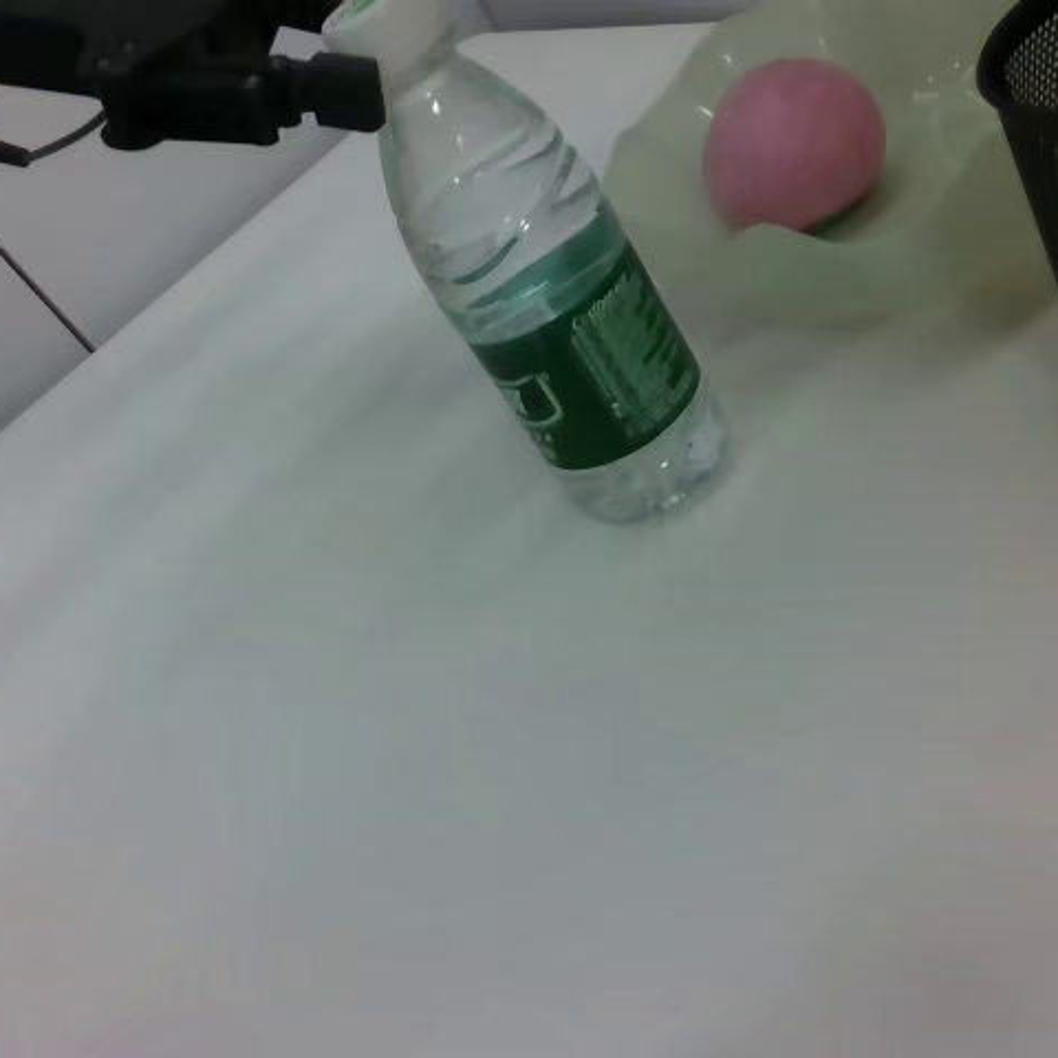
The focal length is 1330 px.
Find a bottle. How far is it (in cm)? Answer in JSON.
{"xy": [521, 247], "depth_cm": 36.6}
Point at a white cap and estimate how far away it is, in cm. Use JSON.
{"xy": [397, 42], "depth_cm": 34.9}
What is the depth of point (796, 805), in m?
0.328
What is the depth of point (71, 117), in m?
0.832
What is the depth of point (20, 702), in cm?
57.3
